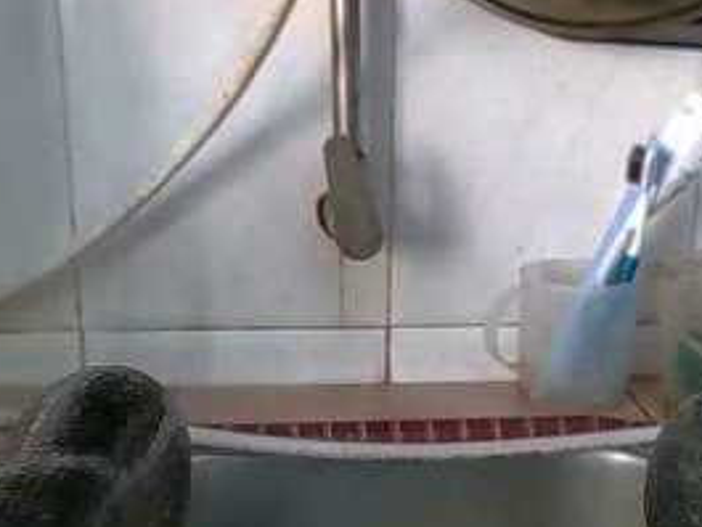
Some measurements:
**Question:** Estimate the true distance between pixel x=99, y=417 and pixel x=361, y=271. I need it in centimeters.
**Answer:** 57.1 centimetres.

**Question:** At what distance from the camera does pixel x=565, y=499 appear, in centimeters?
**Answer:** 59.7 centimetres.

**Question:** What distance separates pixel x=456, y=202 from the camera, in centimeters?
**Answer:** 65.5 centimetres.

**Question:** Distance of pixel x=517, y=146 from the lens, in centimeters?
**Answer:** 65.0 centimetres.

**Question:** Camera-wise, pixel x=99, y=417 or pixel x=361, y=271, which is closer?
**Answer:** Pixel x=99, y=417.

**Question:** Estimate depth: pixel x=96, y=266. I need it in centimeters.
**Answer:** 64.5 centimetres.

**Question:** the depth at pixel x=160, y=324, in centimeters?
**Answer:** 65.6 centimetres.

**Question:** how far between pixel x=517, y=146 and pixel x=96, y=266
I need it in centimeters.
**Answer:** 26.5 centimetres.

